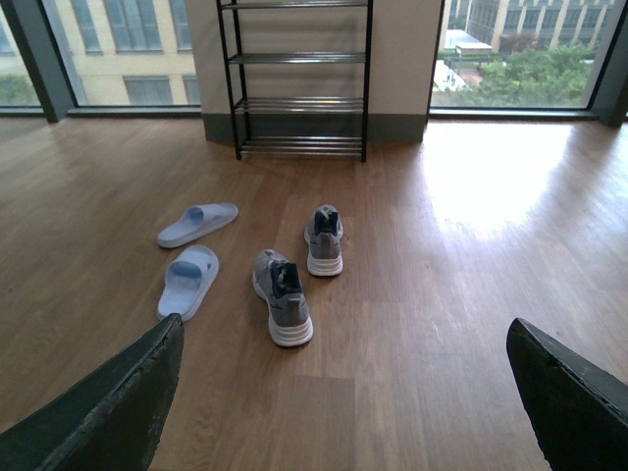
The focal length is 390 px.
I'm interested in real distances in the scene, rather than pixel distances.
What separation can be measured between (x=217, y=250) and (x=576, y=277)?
87.7 centimetres

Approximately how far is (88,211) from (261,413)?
2.998 feet

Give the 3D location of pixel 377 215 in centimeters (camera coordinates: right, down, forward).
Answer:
(18.7, -7.4, 116.4)

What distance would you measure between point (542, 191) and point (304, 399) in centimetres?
108.6

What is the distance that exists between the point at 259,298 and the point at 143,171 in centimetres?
88.0

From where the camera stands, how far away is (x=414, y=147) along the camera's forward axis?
1629mm

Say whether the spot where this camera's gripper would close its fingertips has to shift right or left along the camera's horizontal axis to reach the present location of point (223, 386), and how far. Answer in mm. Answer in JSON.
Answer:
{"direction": "left", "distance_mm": 169}

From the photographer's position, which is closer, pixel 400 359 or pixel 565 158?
pixel 400 359

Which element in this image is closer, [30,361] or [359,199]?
[30,361]

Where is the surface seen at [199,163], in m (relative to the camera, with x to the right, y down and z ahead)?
(-0.446, -0.299, 1.518)

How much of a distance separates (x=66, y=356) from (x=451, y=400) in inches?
28.01

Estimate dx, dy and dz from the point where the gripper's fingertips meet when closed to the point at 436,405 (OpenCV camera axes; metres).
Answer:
(0.194, 0.251, 0.542)

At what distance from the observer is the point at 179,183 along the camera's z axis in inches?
53.51

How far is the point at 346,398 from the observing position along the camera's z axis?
2.160 ft

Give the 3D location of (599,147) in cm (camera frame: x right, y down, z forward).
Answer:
(118.9, -38.7, 161.7)

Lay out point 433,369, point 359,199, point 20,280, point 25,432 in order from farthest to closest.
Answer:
point 359,199
point 20,280
point 433,369
point 25,432

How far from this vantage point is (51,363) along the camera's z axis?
725 millimetres

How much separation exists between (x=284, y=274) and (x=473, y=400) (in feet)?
1.31

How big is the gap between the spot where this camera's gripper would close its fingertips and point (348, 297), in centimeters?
77.5

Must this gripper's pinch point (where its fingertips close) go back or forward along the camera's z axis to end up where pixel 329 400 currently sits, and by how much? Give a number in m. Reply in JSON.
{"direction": "forward", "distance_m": 0.555}

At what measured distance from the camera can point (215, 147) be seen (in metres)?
1.65

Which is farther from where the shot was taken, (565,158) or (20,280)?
(565,158)

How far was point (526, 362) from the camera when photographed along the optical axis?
0.09 m

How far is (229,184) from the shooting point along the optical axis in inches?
53.03

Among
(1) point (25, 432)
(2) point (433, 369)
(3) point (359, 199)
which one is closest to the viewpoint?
(1) point (25, 432)

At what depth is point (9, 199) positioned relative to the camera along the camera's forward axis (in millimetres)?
1279

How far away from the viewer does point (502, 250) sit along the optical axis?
1.01 meters
